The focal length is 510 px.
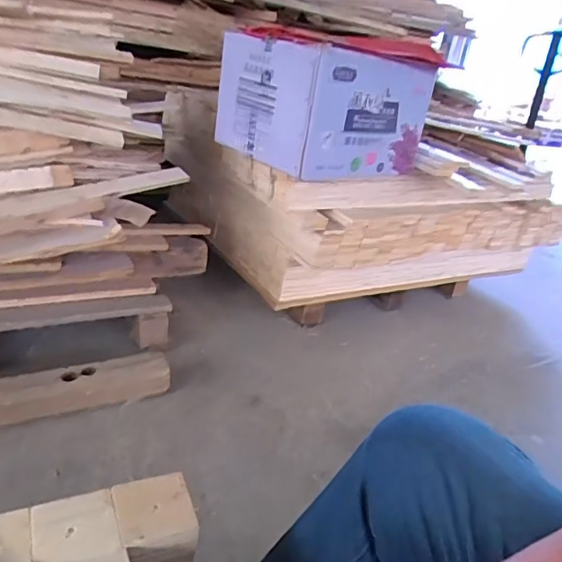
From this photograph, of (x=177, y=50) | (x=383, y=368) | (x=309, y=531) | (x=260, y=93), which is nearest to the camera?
(x=309, y=531)

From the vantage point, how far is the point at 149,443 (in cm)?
114.7

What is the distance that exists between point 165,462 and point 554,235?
167.2cm

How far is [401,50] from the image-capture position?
1303 millimetres

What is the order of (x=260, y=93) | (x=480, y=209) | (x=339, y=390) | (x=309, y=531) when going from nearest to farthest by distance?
(x=309, y=531)
(x=260, y=93)
(x=339, y=390)
(x=480, y=209)

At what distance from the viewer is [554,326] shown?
2018 millimetres

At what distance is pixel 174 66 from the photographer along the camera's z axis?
91.11 inches

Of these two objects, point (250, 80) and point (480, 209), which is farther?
point (480, 209)

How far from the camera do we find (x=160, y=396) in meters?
1.289

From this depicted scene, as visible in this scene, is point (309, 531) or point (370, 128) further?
point (370, 128)

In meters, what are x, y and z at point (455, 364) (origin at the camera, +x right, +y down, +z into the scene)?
(0.581, 0.277, 1.674)

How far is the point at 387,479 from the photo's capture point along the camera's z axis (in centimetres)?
52.0

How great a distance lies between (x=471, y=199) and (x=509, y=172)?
170 millimetres

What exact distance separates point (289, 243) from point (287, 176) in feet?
0.797

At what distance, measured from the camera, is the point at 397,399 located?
4.641 feet

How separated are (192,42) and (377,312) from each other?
1469 millimetres

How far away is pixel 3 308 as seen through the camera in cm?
124.6

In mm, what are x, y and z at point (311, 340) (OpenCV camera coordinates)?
(102, 199, 1706)

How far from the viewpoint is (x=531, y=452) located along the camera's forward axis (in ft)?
4.379

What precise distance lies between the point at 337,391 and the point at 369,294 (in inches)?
17.43

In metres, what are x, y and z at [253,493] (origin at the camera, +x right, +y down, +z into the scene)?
(-0.059, 0.451, 1.077)

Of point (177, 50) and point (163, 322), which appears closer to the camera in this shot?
point (163, 322)

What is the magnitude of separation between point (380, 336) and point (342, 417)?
49.5 centimetres
